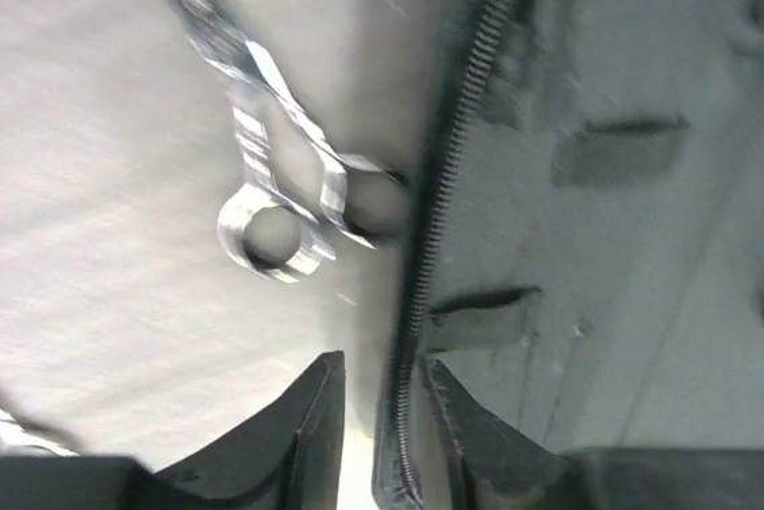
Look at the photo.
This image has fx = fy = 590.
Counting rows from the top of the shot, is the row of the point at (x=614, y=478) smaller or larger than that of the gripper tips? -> larger
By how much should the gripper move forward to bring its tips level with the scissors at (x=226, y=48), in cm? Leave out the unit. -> 6.0
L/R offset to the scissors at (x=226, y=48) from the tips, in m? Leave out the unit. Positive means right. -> -0.037
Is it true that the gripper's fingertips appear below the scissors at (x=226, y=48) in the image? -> yes
